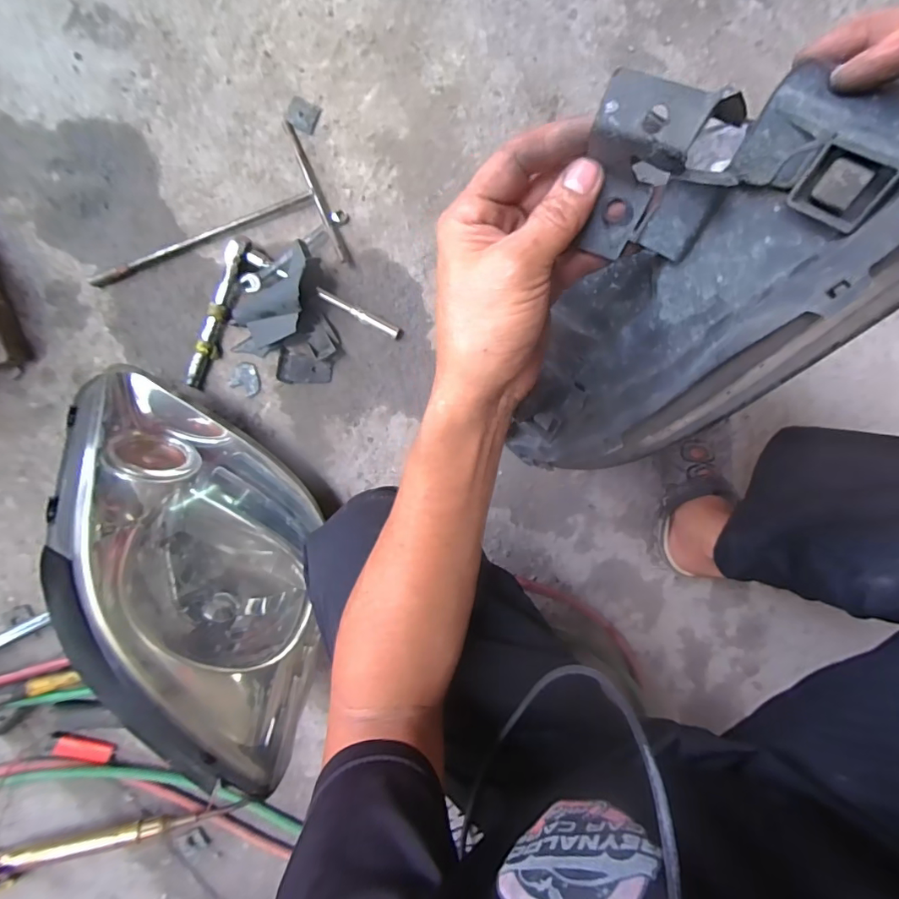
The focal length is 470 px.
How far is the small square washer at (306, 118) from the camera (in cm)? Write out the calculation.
Edge pixels: (287, 108), (318, 123)
Actual size across the line of sight: about 4.2 cm
Size in the image = sqrt((318 - 287)^2 + (123 - 108)^2) = 34 px
Depth = focal length * actual size / size in the image = 470 * 4.2 / 34 = 58.1 cm
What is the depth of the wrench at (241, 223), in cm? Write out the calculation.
Edge pixels: (91, 286), (291, 124)
Actual size across the line of sight: about 31.5 cm
Size in the image = sqrt((291 - 91)^2 + (286 - 124)^2) = 257 px
Depth = focal length * actual size / size in the image = 470 * 31.5 / 257 = 57.6 cm
